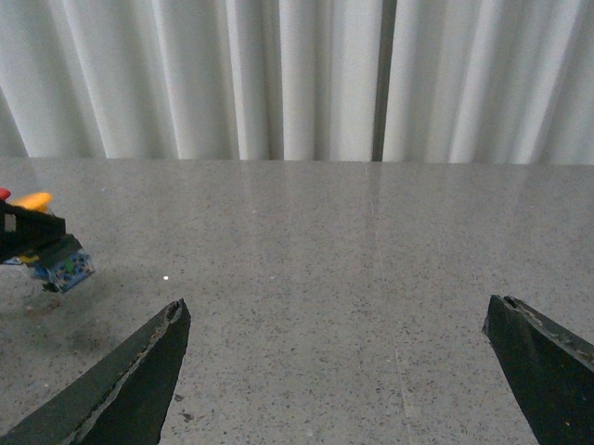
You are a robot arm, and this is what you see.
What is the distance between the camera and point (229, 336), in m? Approximately 0.307 m.
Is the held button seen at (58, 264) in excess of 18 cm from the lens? Yes.
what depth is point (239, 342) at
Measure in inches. Close to 11.8 in.
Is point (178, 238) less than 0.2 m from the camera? No.
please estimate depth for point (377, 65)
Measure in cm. Close to 60.0 cm.
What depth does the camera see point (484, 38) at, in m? Looks like 0.563 m.
